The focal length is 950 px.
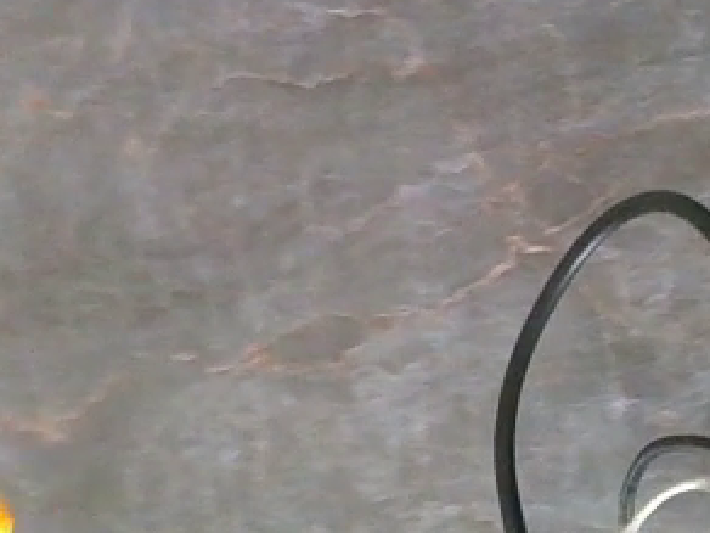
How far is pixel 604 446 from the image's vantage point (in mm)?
248

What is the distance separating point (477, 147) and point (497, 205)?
18 millimetres

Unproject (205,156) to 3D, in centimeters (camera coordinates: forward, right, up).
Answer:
(36.5, -5.3, 4.0)

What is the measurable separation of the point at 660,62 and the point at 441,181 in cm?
7.8

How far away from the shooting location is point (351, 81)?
30.9 centimetres

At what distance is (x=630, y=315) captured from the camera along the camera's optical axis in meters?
0.240

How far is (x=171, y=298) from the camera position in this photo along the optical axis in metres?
0.386

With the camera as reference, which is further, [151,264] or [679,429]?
[151,264]

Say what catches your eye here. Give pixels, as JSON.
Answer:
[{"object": "black cable", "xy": [660, 200]}]

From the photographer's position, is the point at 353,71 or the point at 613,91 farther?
the point at 353,71

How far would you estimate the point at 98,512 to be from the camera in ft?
1.425

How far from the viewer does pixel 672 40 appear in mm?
227

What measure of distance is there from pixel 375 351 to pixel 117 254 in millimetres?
148

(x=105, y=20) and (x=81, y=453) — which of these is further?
(x=81, y=453)

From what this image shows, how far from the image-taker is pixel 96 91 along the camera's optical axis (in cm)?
41.5

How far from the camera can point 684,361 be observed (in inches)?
9.03

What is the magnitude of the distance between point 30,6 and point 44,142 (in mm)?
61

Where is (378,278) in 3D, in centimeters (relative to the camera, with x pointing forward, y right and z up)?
(30.5, 0.8, -0.4)
